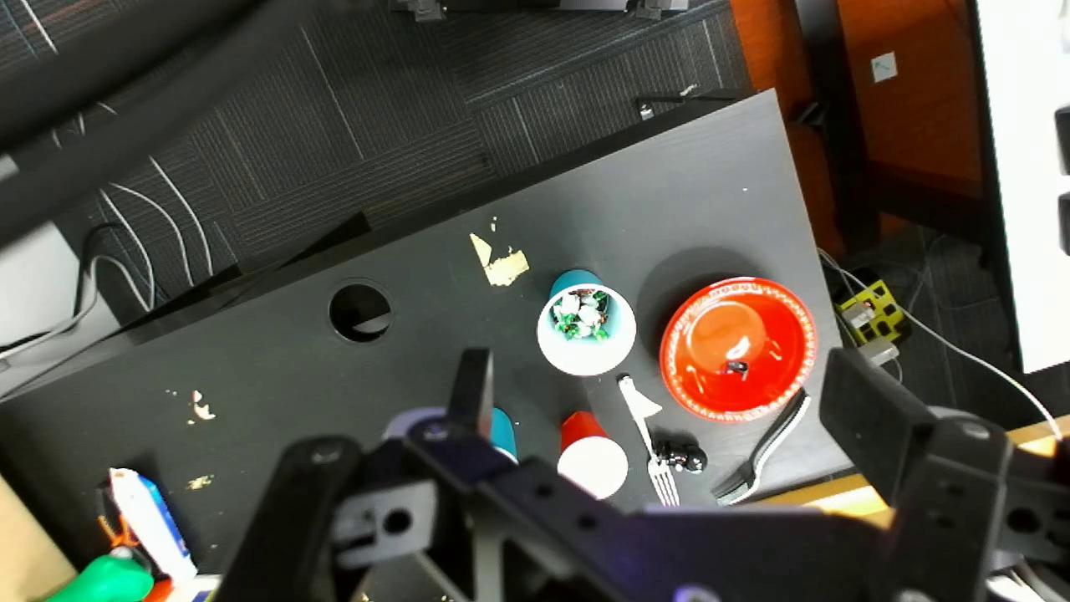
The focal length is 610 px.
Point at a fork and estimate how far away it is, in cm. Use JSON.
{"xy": [644, 408], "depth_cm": 77.4}
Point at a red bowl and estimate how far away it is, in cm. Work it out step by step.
Pixel: (741, 333)
Edges: (683, 405), (793, 294)
Apparent size = √((793 − 683)² + (405 − 294)²) = 156 px
Physical size ≈ 17.9 cm
Depth = focal length × physical size / apparent size = 610 × 17.9 / 156 = 70.0 cm
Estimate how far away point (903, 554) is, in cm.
7.7
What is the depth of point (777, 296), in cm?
69.4
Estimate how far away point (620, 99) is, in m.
1.362
